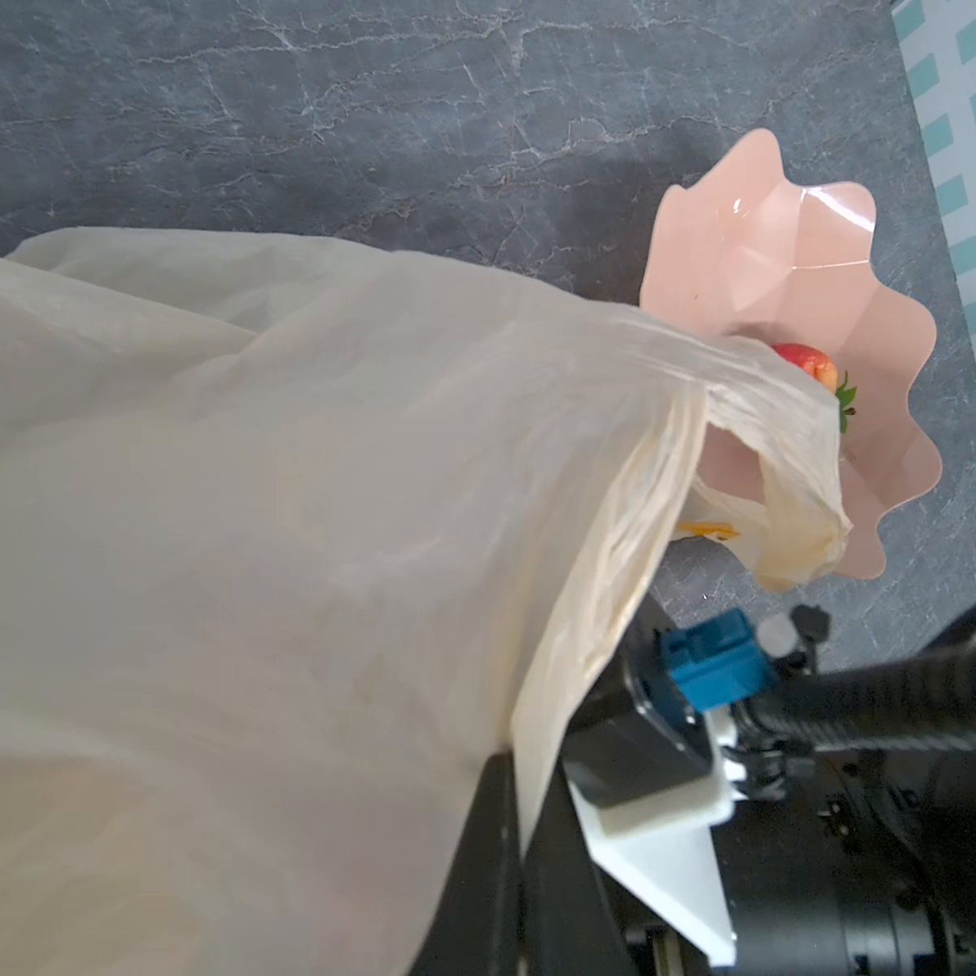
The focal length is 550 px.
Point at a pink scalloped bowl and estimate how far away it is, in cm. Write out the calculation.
Location: (756, 264)
Endpoints: (702, 177), (930, 489)
Size in the image = sqrt((930 - 702)^2 + (489 - 177)^2) = 386 px
Real size: about 24.6 cm
Depth = focal length * real size / size in the image = 550 * 24.6 / 386 = 35.1 cm
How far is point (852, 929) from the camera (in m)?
0.146
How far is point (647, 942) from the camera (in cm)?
13.8
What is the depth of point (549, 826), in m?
0.076
